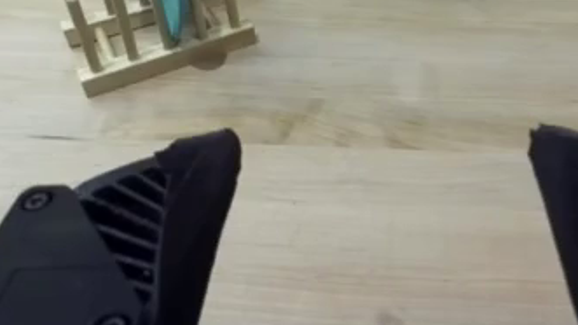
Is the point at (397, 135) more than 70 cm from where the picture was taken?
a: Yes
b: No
b
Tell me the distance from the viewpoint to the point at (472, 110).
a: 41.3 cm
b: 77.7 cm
a
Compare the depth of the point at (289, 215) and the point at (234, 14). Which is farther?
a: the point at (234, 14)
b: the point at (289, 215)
a
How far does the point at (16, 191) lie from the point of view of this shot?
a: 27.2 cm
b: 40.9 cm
b
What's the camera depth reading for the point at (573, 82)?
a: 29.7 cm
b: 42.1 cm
b
